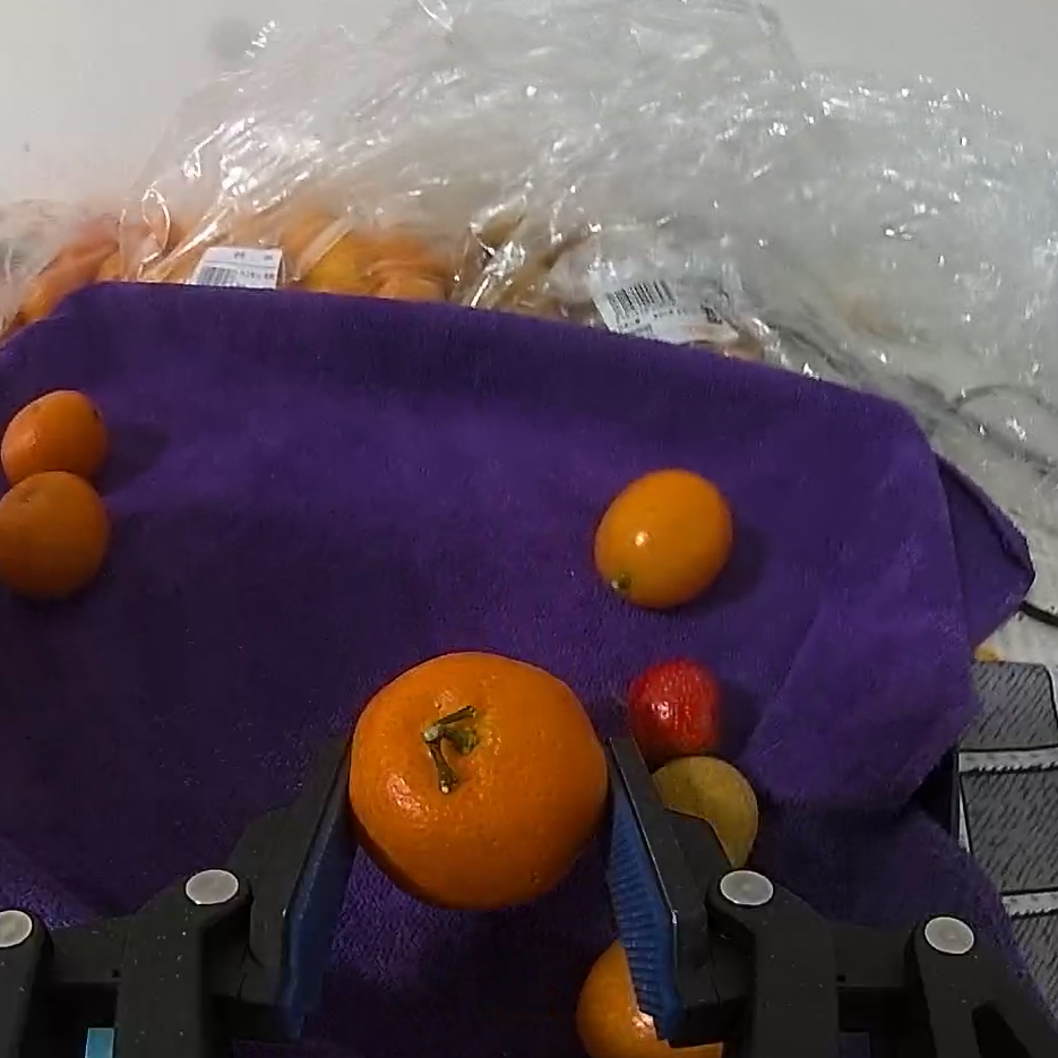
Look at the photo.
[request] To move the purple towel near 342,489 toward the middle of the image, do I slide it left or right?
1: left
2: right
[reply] 2
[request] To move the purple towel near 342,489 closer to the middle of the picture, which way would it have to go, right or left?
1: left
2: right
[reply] 2
